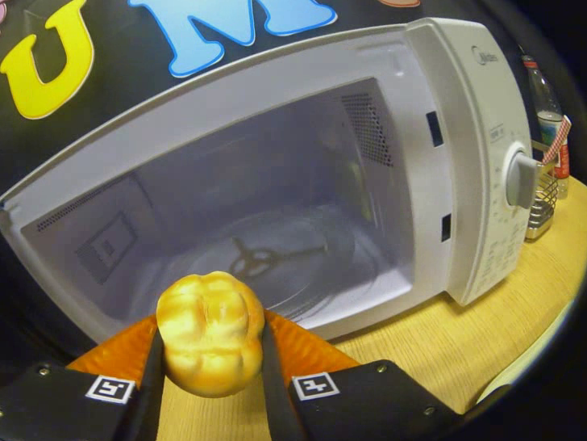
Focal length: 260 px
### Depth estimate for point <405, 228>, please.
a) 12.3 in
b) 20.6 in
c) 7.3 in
c)

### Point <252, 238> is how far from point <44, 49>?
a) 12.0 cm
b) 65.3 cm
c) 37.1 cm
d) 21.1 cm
b)

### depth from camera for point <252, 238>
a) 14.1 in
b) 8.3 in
a)

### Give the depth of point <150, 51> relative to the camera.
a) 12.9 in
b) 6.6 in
a)

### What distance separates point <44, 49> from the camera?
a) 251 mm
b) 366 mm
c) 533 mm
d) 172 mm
a)

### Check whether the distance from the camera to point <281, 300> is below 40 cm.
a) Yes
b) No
a)

